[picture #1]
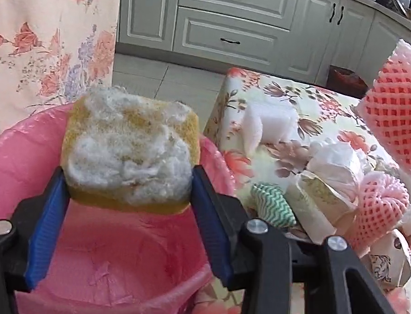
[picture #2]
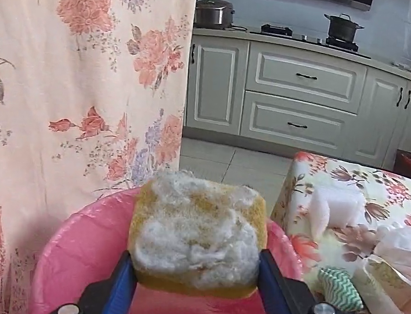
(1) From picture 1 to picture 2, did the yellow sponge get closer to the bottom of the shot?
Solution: Yes.
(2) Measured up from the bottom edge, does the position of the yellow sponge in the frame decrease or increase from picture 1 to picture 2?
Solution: Decrease.
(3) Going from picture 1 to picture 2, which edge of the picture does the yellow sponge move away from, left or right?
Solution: Left.
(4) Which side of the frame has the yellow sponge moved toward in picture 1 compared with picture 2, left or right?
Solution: Left.
